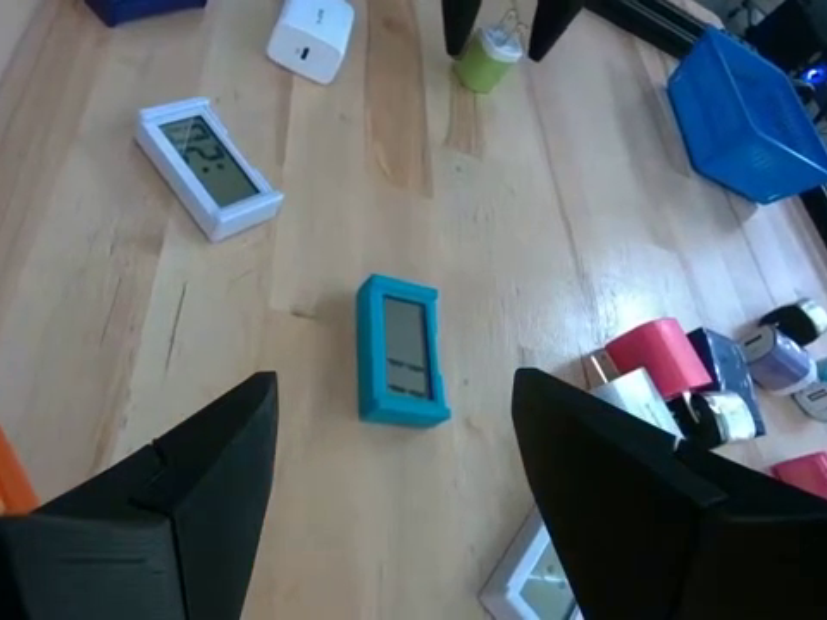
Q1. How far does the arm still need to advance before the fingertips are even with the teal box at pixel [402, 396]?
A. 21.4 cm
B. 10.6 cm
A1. B

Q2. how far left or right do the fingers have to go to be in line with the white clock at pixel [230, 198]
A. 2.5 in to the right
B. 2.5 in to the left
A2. B

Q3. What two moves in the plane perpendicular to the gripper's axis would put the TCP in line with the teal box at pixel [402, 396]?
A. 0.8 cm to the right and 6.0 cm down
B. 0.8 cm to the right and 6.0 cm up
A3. A

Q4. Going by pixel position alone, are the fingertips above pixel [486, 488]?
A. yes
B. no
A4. A

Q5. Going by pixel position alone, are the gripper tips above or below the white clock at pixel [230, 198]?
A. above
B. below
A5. B

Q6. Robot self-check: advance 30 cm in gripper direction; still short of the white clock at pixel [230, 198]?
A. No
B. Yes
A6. A

